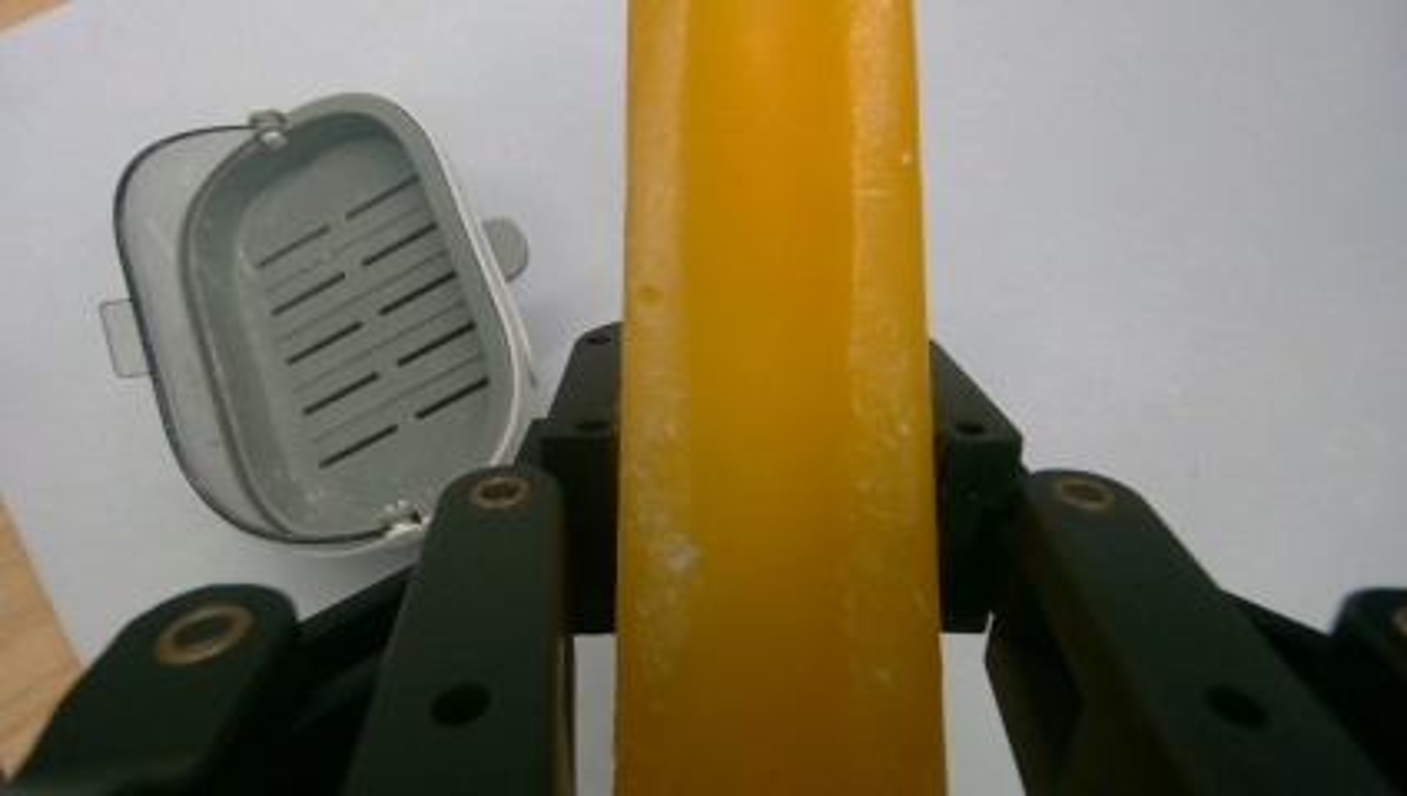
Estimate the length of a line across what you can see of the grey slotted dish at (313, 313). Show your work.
Real size ≈ 8.6 cm
Edge pixels: (165, 421), (473, 219)
Size in pixels = √((473 − 165)² + (421 − 219)²) = 368 px
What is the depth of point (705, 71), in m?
0.074
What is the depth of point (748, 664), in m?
0.067
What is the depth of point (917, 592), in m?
0.069
